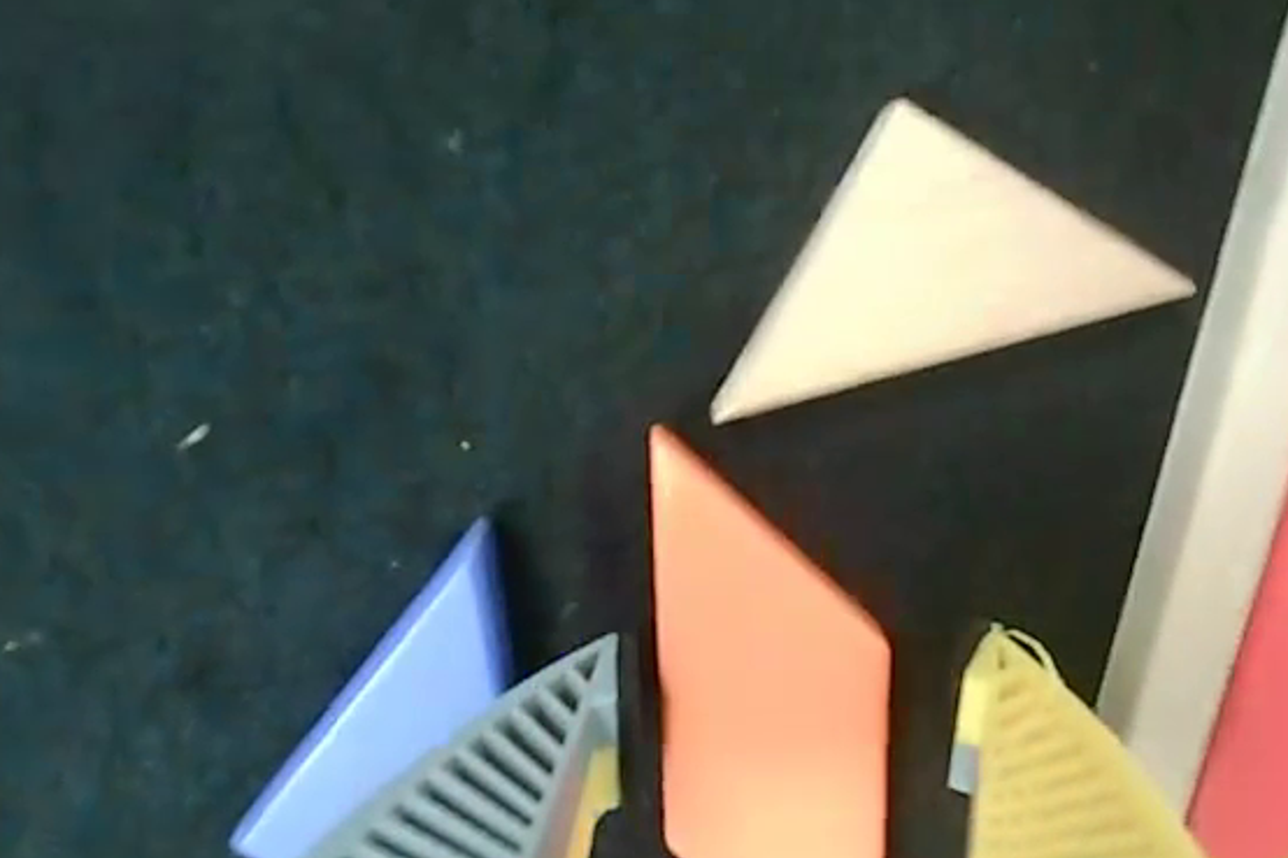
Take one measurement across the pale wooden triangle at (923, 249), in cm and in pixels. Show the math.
Physical size ~ 2.6 cm
Opposite edges: (885, 108), (954, 359)
Apparent size = sqrt((954 - 885)**2 + (359 - 108)**2) = 260 px
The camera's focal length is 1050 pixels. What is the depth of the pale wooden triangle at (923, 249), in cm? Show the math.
Depth = focal length * physical size / apparent size = 1050 * 2.6 / 260 = 10.5 cm
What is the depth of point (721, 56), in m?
0.103
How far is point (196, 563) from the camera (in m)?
0.118
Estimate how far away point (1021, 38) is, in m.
0.102
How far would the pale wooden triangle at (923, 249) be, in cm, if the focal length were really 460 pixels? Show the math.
Depth = focal length * physical size / apparent size = 460 * 2.6 / 260 = 4.6 cm
